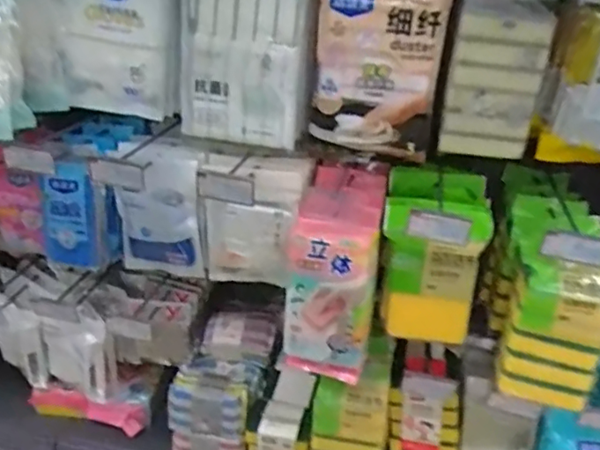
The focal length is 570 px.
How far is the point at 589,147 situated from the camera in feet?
2.397

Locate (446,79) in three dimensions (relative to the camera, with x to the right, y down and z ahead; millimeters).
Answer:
(193, -192, 739)

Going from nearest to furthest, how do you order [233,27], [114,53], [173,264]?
[233,27], [114,53], [173,264]

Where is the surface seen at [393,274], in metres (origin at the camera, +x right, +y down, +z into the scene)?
(0.132, 0.070, 0.802)

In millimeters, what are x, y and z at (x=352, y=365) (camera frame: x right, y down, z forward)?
(75, 199, 811)

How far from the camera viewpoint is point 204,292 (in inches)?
39.95

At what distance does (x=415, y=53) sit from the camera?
0.721 metres

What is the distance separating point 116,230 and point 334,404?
44.3cm

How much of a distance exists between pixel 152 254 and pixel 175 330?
0.512ft

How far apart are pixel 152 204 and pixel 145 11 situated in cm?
28.2

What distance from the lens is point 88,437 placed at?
1.078 meters

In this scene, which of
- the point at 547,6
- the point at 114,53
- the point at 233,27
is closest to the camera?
the point at 547,6

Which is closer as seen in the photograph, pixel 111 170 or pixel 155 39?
pixel 111 170

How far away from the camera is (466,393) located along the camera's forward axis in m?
0.894

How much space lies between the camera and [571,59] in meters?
0.700

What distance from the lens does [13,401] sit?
109.1 centimetres

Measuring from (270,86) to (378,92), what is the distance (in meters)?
0.147

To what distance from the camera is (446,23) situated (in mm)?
707

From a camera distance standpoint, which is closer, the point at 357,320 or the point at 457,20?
the point at 457,20

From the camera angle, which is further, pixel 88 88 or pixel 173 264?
pixel 173 264

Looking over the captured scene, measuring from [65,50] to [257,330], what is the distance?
1.882 ft

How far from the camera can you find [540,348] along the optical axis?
730 millimetres

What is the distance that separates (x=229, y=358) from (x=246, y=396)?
0.354 ft
